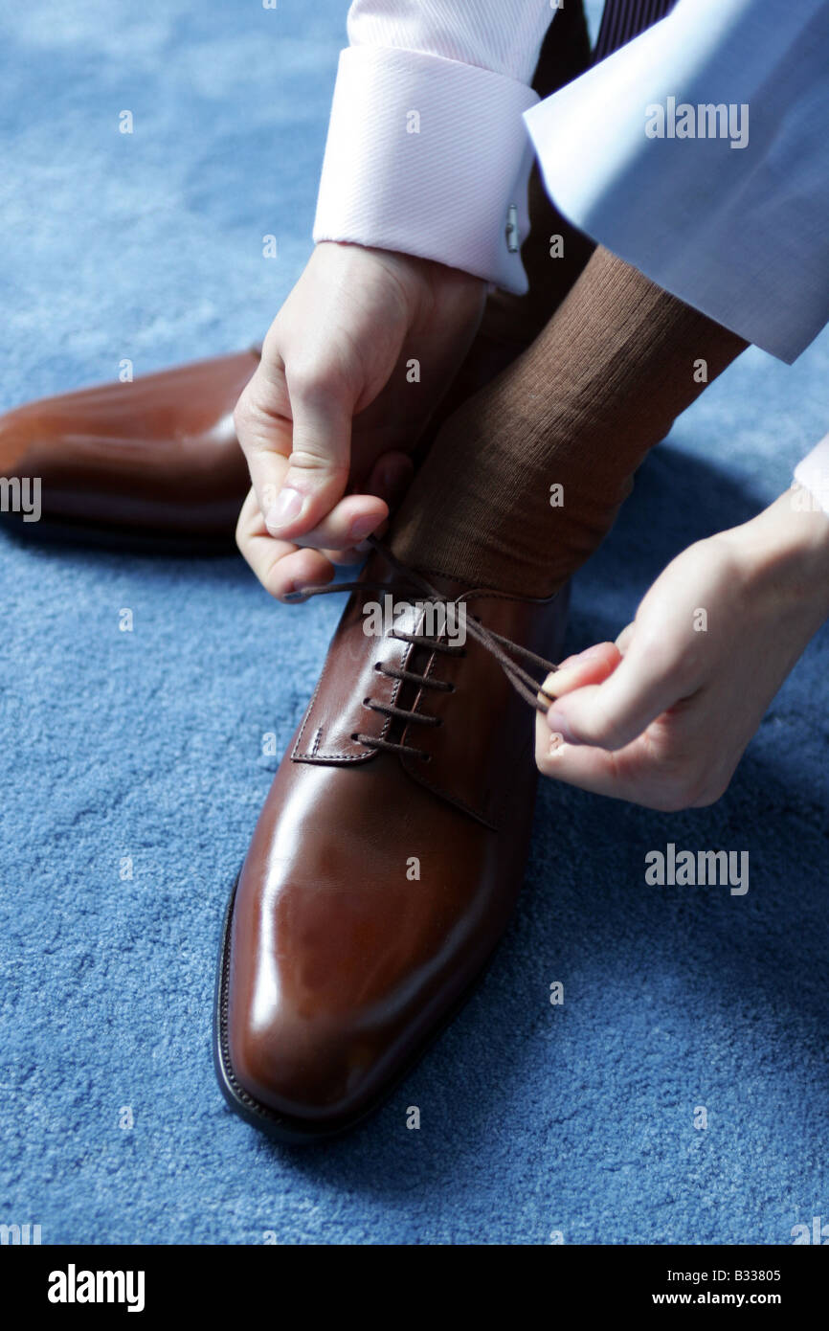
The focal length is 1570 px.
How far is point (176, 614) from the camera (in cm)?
65.8
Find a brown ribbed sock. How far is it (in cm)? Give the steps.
Location: (559, 434)
Edges: (439, 570), (679, 301)
Size in the image = sqrt((679 - 439)**2 + (570 - 301)**2) = 361 px
Physical size ~ 12.7 cm
Distance = focal length * physical size / size in the image = 1570 * 12.7 / 361 = 55.2 cm
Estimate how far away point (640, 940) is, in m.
0.562
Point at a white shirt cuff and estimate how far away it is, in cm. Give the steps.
Location: (429, 161)
Edges: (341, 55), (525, 289)
Size in the image = sqrt((525 - 341)**2 + (289 - 55)**2) = 298 px
Physical size ~ 10.3 cm
Distance = focal length * physical size / size in the image = 1570 * 10.3 / 298 = 54.3 cm
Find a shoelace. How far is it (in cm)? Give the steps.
Location: (436, 645)
Edges: (290, 593), (546, 707)
Size in the image = sqrt((546 - 290)**2 + (707 - 593)**2) = 280 px
Physical size ~ 9.7 cm
Distance = focal length * physical size / size in the image = 1570 * 9.7 / 280 = 54.4 cm
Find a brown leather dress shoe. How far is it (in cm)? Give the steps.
Location: (382, 855)
Edges: (282, 1139), (478, 591)
Size in the image = sqrt((478 - 282)**2 + (1139 - 591)**2) = 582 px
Physical size ~ 19.9 cm
Distance = focal length * physical size / size in the image = 1570 * 19.9 / 582 = 53.7 cm
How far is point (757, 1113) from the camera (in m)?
0.521
